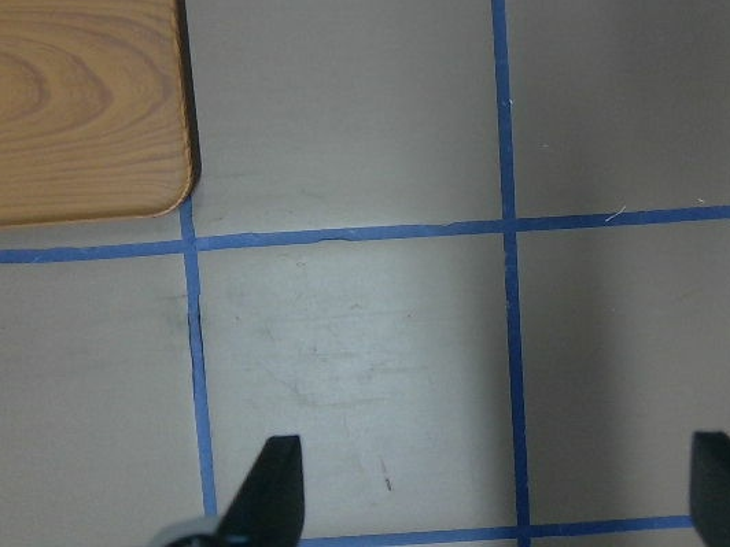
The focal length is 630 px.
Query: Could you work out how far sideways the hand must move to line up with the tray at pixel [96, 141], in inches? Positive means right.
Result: -10.6
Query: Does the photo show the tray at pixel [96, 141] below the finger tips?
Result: no
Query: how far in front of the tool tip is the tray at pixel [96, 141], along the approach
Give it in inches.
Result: 12.7
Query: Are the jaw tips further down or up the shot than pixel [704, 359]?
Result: down
